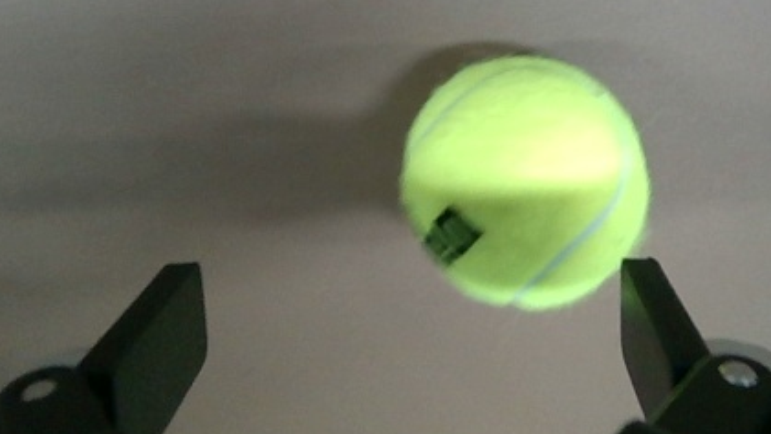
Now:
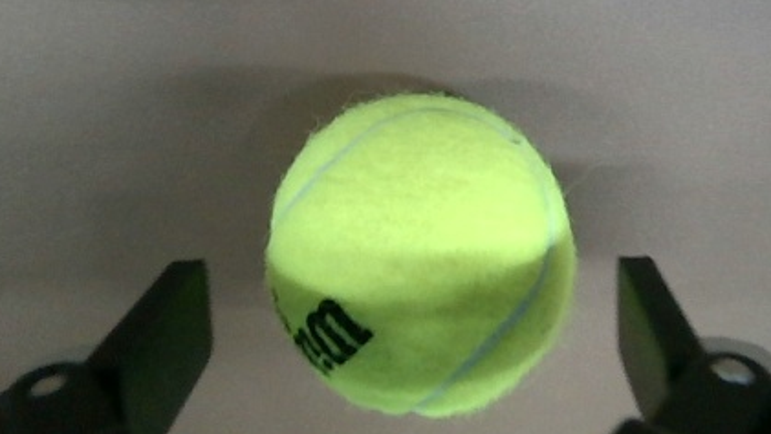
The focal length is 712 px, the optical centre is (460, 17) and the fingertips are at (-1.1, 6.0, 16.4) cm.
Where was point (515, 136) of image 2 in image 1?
[596, 87]
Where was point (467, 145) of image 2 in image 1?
[558, 93]
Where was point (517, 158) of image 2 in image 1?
[599, 104]
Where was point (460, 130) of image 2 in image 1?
[552, 83]
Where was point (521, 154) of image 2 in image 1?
[602, 102]
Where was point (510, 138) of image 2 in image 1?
[593, 89]
